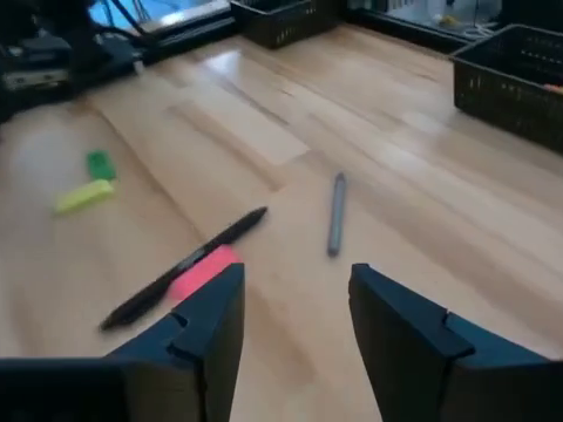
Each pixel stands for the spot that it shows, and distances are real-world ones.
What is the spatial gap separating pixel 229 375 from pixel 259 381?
0.458ft

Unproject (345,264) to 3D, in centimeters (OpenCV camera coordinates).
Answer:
(4.4, 3.7, 26.4)

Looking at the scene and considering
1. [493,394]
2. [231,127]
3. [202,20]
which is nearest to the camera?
[493,394]

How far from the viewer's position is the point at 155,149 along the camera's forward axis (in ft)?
1.250

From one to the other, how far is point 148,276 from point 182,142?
16.7 centimetres

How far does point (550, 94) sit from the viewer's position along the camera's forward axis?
30.4cm

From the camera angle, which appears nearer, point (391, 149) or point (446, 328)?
point (446, 328)

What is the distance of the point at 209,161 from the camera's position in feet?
1.180

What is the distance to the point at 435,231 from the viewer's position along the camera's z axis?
28.0 centimetres

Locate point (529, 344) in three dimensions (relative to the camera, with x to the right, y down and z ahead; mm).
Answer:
(139, 75, 217)

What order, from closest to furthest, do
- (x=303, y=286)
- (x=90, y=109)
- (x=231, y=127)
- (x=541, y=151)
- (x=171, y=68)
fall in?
(x=303, y=286) < (x=541, y=151) < (x=231, y=127) < (x=90, y=109) < (x=171, y=68)

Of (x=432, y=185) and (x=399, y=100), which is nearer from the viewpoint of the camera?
(x=432, y=185)

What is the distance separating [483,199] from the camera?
0.301m

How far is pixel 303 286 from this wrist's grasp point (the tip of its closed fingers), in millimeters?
147

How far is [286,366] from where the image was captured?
21.5 centimetres

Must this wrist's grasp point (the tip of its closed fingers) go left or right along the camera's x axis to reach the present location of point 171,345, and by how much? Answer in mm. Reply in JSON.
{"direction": "left", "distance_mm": 24}

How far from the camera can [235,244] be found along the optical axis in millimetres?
283

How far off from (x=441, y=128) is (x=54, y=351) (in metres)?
0.368

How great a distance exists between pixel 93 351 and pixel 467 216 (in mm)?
274

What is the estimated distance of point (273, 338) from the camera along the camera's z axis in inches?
8.96

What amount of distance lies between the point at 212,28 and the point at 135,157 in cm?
30.2

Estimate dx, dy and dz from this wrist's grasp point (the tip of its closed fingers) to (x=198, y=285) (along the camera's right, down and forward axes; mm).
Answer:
(-61, 30, 141)

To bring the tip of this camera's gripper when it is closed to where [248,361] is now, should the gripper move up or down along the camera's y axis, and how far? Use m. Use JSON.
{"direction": "down", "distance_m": 0.068}

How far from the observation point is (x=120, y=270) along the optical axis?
27.2cm

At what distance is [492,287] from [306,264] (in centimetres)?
11.8

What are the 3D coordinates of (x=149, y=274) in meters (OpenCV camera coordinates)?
(-0.094, 0.046, 0.267)
